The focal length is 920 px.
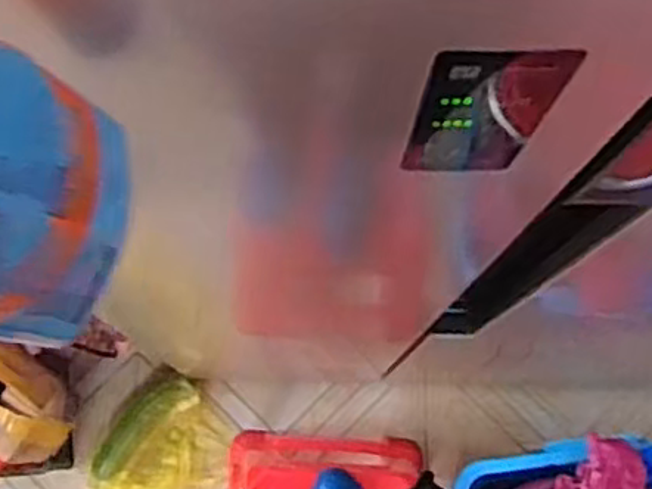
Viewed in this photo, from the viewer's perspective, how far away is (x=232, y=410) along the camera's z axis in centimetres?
190.9

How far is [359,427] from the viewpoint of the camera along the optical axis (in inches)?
76.35

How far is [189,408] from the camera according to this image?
191.1cm

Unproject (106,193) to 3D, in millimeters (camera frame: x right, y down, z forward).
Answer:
(-82, -19, 342)

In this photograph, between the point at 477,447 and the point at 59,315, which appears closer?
the point at 59,315

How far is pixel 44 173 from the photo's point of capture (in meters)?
0.298

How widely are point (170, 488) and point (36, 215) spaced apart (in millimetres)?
1681

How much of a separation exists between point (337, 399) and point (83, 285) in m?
1.644

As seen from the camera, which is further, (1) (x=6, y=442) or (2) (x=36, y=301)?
(1) (x=6, y=442)

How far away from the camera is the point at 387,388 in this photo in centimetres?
193.8

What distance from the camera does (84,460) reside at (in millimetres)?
1872

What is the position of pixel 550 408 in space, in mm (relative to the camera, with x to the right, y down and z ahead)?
(478, 352, 1999)

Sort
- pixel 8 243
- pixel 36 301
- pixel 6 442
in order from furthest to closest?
pixel 6 442 → pixel 36 301 → pixel 8 243

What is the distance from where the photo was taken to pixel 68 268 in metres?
0.330

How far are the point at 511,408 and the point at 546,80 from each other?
1.691 meters

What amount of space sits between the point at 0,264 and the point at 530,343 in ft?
5.913

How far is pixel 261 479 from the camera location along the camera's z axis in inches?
55.71

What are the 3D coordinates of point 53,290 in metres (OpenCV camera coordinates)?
(-0.098, 0.017, 0.325)

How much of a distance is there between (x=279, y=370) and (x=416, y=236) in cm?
60.9

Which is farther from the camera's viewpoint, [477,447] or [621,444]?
[477,447]

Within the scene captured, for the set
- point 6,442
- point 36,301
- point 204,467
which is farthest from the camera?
point 204,467

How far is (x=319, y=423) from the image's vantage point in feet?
6.414

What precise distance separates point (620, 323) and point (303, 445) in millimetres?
670
